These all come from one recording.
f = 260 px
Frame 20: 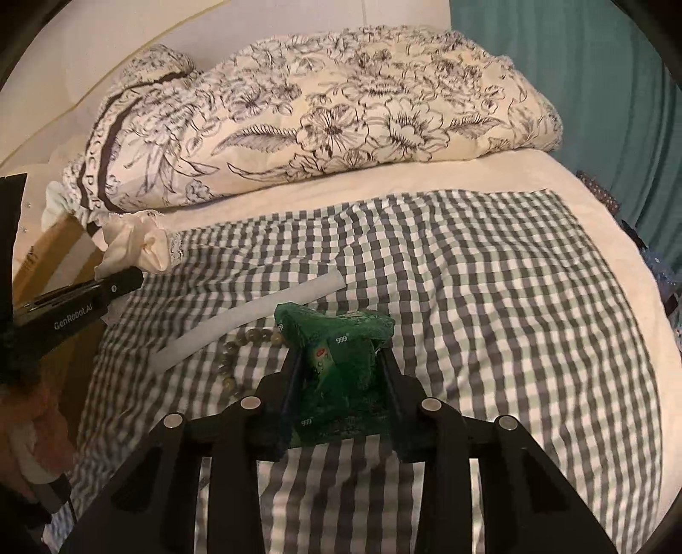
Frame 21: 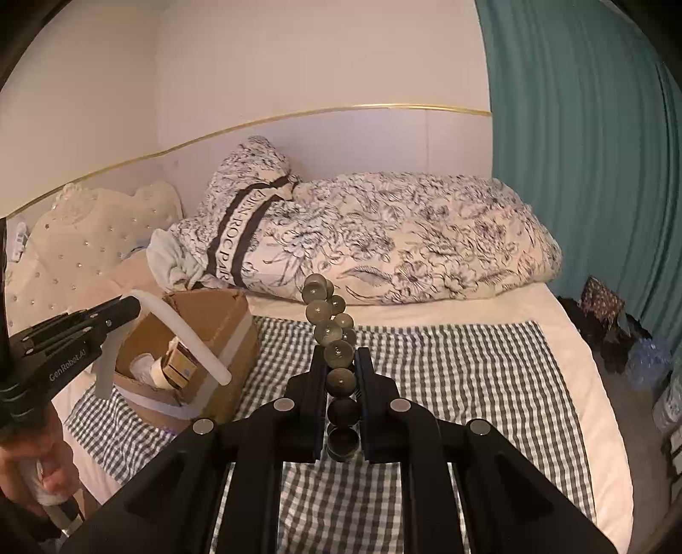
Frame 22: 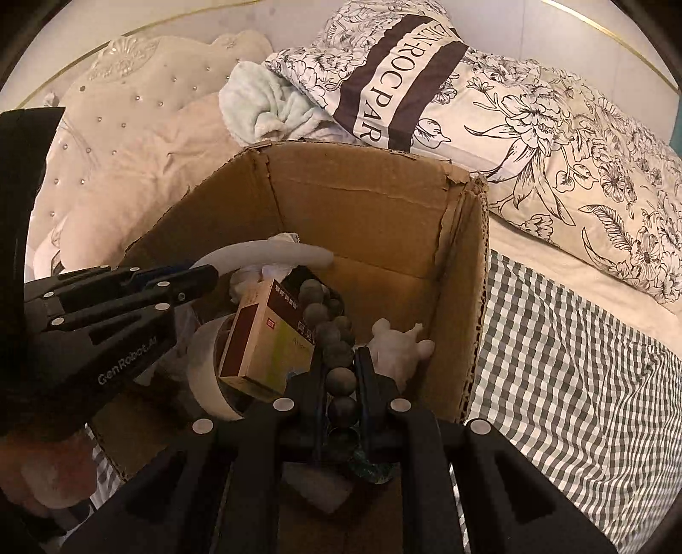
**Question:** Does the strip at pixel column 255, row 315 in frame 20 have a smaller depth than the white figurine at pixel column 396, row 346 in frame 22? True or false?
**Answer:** false

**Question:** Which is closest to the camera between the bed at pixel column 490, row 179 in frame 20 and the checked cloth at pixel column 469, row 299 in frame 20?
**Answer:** the checked cloth

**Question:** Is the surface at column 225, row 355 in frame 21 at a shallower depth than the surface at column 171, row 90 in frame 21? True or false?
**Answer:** true

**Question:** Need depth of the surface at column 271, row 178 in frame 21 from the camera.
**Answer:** 35.2 in

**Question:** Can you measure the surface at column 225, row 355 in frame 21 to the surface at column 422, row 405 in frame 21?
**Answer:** 13.7 in

